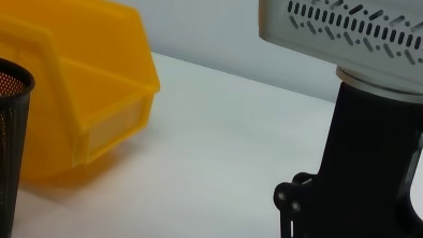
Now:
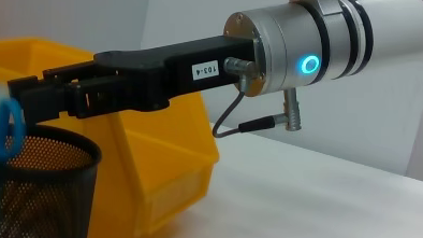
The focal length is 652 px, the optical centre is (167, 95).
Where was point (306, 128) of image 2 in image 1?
[249, 58]
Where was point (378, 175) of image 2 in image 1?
[318, 104]
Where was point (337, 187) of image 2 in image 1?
[278, 116]
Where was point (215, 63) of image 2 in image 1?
moved
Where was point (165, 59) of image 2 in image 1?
moved
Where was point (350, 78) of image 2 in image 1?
hidden
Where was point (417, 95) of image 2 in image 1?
hidden
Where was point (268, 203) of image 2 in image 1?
[210, 132]
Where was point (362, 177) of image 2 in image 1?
[302, 106]
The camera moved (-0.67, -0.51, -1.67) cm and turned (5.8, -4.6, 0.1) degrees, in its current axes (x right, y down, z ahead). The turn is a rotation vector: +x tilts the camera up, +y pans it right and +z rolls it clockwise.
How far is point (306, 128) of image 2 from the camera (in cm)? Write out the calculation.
In image 1: (249, 58)
Lens distortion: small
With the camera's turn undone = (249, 58) rotated by (-5.8, 4.6, -0.1) degrees = (303, 124)
Shift in y = 124 - 128 = -4 px, too small to triangulate
Depth by eye ≈ 89.9 cm
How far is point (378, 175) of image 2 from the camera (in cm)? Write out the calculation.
In image 1: (318, 104)
Lens distortion: small
With the camera's turn undone = (318, 104) rotated by (-5.8, 4.6, -0.1) degrees = (376, 171)
Shift in y = 171 - 175 = -4 px, too small to triangulate
Depth by eye ≈ 82.8 cm
